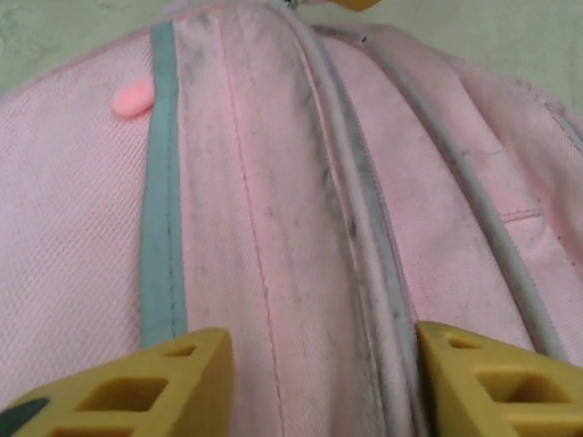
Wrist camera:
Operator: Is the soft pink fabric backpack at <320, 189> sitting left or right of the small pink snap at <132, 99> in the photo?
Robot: right
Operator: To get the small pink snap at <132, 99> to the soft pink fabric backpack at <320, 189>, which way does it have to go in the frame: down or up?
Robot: down
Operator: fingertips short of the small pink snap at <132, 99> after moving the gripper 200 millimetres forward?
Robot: no
